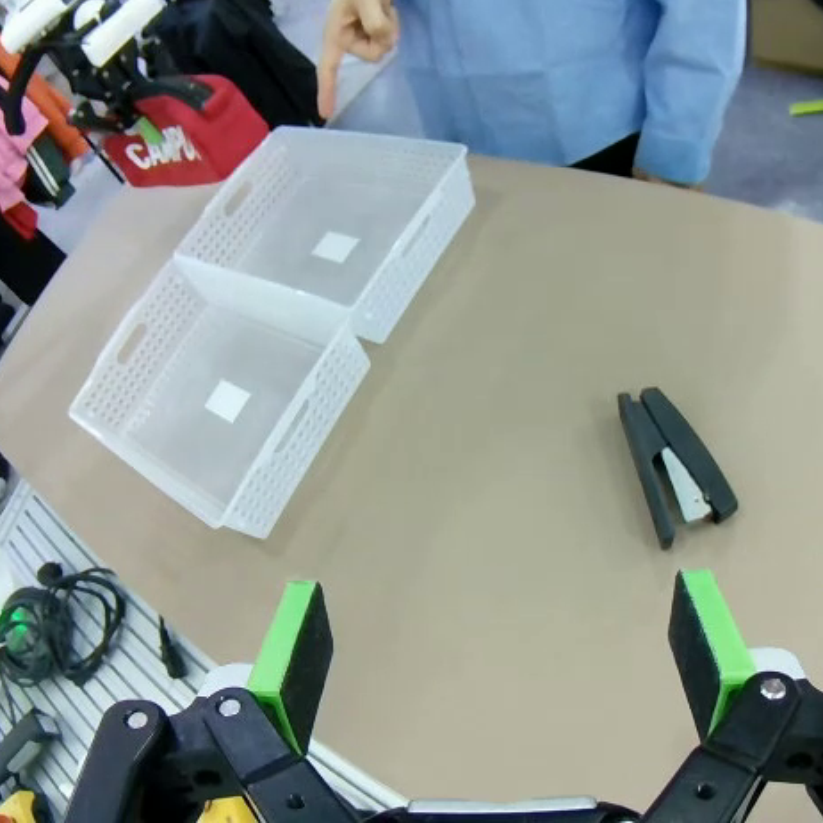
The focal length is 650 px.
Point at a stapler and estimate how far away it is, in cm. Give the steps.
Position in the image: (665, 448)
Endpoints: (638, 472), (706, 450)
Apparent size = √((706 − 638)² + (472 − 450)²) = 71 px
Real size ≈ 5.3 cm
Distance from the camera = focal length × real size ÷ apparent size = 650 × 5.3 ÷ 71 = 48.5 cm
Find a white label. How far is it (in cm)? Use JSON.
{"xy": [227, 403], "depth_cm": 63.3}
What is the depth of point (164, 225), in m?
0.837
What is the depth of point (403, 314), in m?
0.623
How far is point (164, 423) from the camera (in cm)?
64.8
